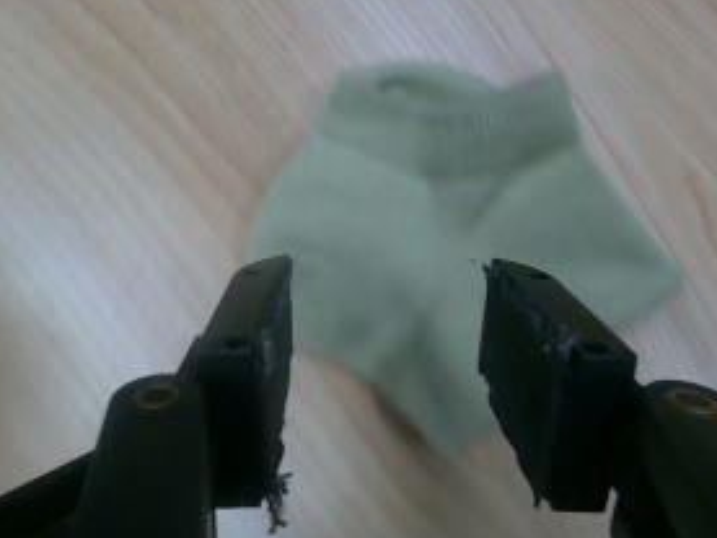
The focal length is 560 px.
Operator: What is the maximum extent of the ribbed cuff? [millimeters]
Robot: 68 mm
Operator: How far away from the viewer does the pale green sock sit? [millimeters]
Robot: 152 mm
